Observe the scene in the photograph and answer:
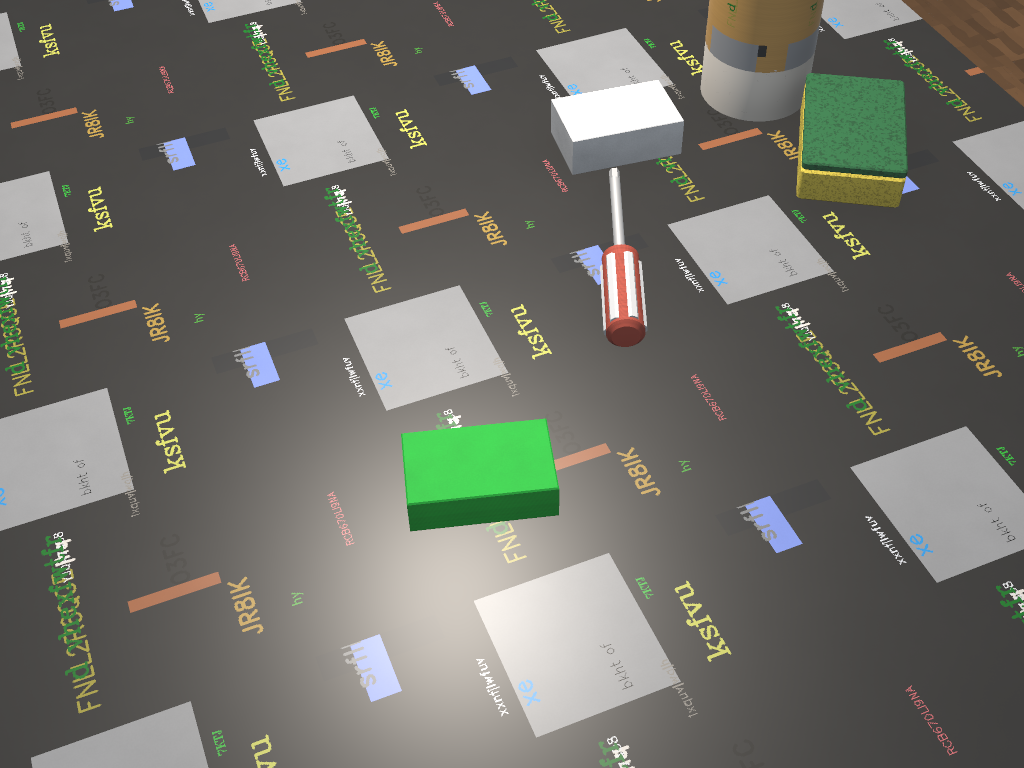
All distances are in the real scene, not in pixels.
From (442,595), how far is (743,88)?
1.435 ft

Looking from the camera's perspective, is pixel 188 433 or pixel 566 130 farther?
pixel 566 130

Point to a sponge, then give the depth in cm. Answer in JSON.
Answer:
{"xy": [852, 140], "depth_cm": 84.5}

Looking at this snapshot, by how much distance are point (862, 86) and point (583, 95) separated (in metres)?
0.189

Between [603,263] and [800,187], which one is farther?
[800,187]

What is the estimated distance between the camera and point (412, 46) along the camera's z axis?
983 mm

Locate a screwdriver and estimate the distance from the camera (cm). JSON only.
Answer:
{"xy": [622, 281], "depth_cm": 76.9}

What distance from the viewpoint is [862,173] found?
828 mm

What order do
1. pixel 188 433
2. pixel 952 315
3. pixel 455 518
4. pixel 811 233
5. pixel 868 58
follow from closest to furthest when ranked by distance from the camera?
pixel 455 518 < pixel 188 433 < pixel 952 315 < pixel 811 233 < pixel 868 58

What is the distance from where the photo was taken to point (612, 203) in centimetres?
83.2

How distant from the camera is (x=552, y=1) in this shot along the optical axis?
40.21 inches

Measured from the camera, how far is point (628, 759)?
1.938ft

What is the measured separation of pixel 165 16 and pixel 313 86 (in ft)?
0.521

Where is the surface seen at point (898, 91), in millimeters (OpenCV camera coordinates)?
(261, -197, 880)

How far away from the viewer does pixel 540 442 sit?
687 mm

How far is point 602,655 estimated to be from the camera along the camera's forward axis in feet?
2.058

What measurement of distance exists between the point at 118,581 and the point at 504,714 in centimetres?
21.1

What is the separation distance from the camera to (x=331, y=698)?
0.614m

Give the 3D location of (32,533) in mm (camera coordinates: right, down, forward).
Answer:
(-251, 78, 683)
